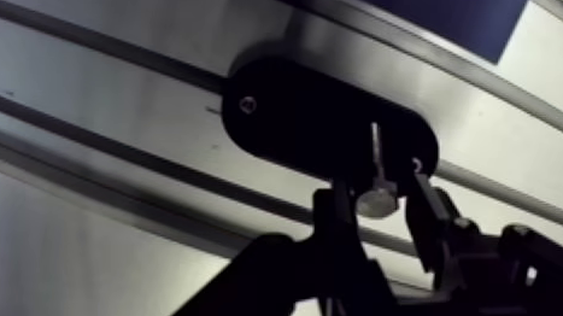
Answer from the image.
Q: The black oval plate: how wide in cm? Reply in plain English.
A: 4.4cm, roughly.
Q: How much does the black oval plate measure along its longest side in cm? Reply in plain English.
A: My estimate is 10.4cm.
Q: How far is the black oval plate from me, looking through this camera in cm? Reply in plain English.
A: The camera is 20.1cm from the black oval plate.
